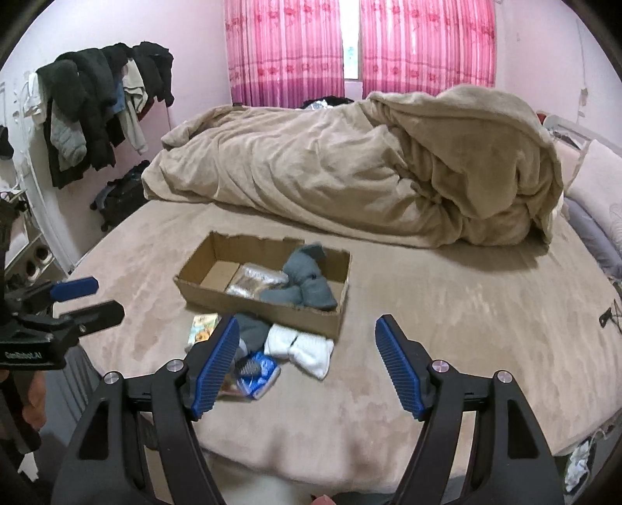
**Quick one: depth of pixel (144, 111)?**
Around 114.1 cm

**Tell me which of pixel (295, 446) and pixel (390, 77) is more distant from the lens.**
Pixel (390, 77)

**Pixel (275, 209) is how far from the camera?**
Around 53.7 cm

**Please identify which of pixel (343, 241) and pixel (278, 82) is nearest the camera.**
Pixel (343, 241)

